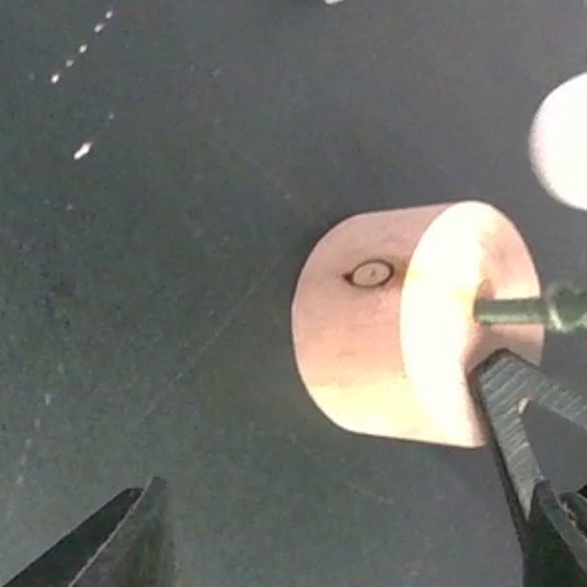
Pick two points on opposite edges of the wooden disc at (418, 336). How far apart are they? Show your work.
True size: about 7.6 cm
Opposite edges: (418, 208), (418, 439)
Size in pixels = 439 - 208 = 231 px
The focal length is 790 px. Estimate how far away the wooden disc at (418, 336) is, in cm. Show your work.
Distance from the camera = focal length * true size / size in pixels = 790 * 7.6 / 231 = 26.0 cm
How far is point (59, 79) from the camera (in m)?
0.214
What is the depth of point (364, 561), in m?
0.289
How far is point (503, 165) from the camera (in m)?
0.369
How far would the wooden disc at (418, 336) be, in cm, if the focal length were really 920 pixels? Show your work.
Distance from the camera = focal length * true size / size in pixels = 920 * 7.6 / 231 = 30.3 cm
